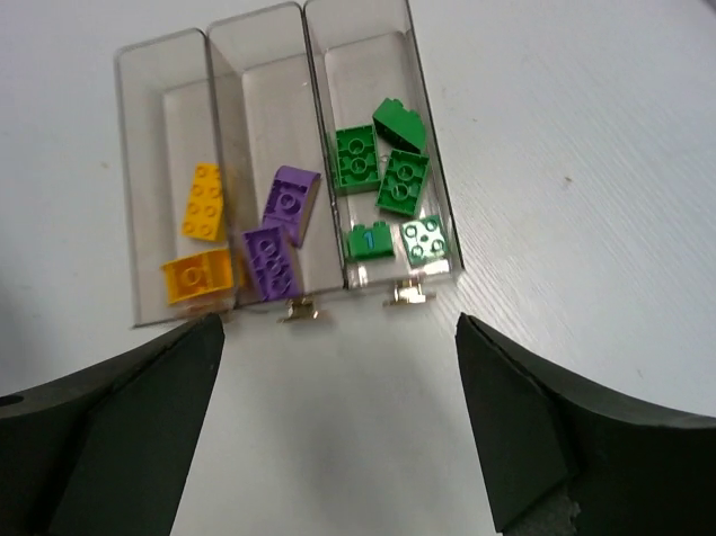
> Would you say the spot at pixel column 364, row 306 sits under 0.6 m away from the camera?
yes
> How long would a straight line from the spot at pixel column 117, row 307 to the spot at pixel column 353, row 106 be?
Close to 0.274 m.
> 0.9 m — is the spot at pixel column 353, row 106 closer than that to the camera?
yes
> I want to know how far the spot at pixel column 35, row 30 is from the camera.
0.449 m or so.
